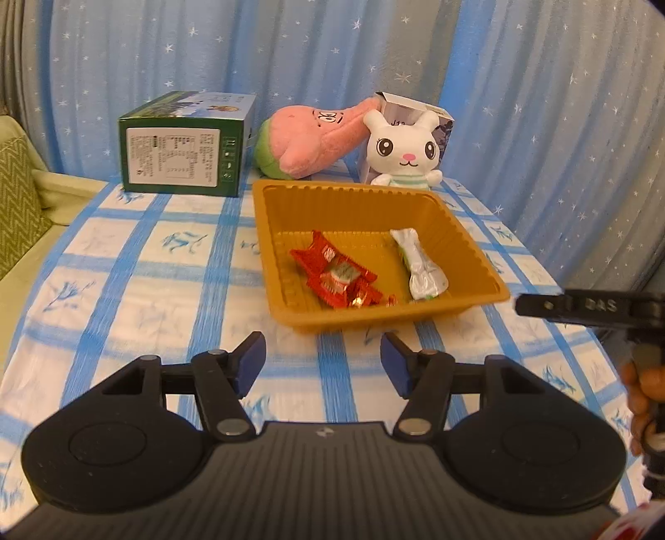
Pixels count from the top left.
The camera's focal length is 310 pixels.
The distance between the lens and the spot at pixel (249, 115) is 0.472 m.
The distance between the lens and the spot at pixel (310, 176) is 0.578 m.
The distance between the lens and the spot at pixel (216, 196) is 0.457 m.
The distance between the lens and the spot at pixel (535, 369) is 0.304 m.
The distance between the lens and the spot at pixel (158, 376) is 0.078 m.
The distance between the lens and the spot at pixel (410, 241) is 0.401 m.
